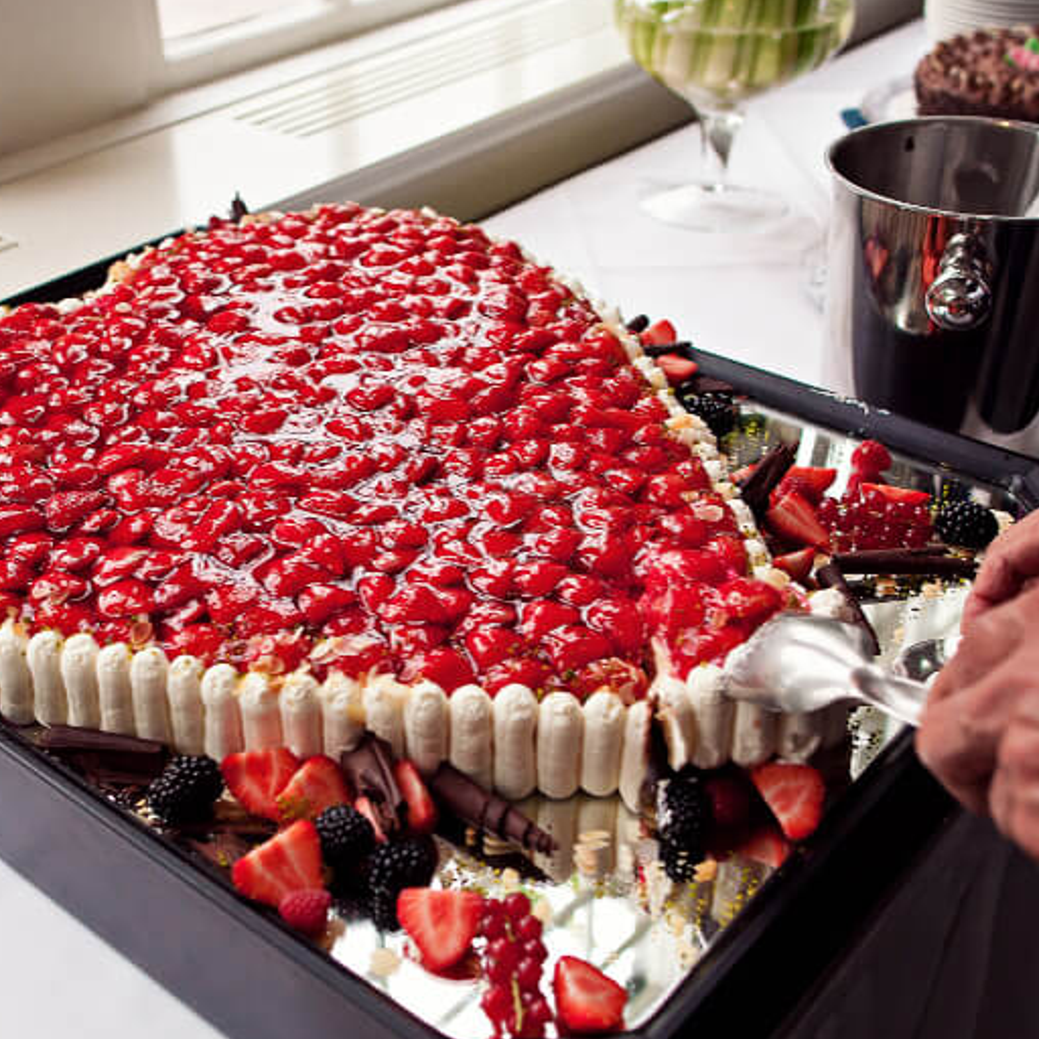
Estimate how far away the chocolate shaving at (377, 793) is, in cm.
95.5
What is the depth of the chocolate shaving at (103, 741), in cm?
100.8
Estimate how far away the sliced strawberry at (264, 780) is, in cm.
97.8
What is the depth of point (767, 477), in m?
1.217
